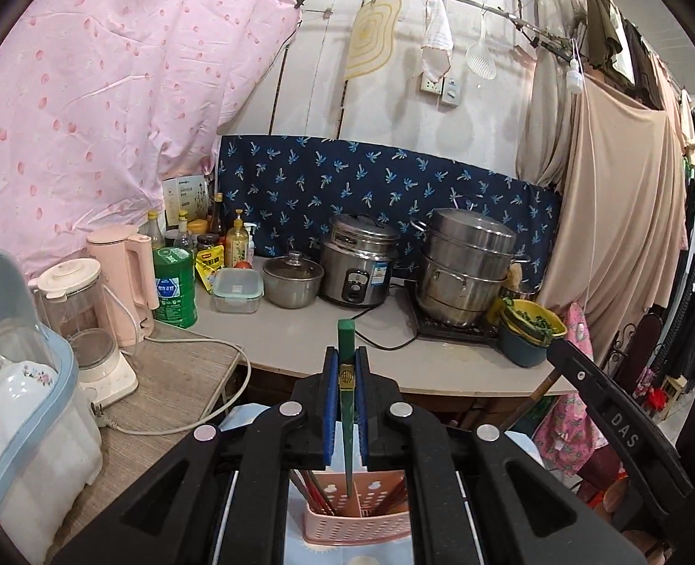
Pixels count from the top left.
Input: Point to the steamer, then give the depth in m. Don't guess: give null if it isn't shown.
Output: x=466, y=268, 0.722m
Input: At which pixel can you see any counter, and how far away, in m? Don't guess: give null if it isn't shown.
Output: x=290, y=331, 0.723m
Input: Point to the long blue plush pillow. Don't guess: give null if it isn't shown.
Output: null
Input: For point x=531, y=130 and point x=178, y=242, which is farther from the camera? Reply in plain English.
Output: Of point x=531, y=130 and point x=178, y=242, the one with the larger depth is point x=531, y=130.
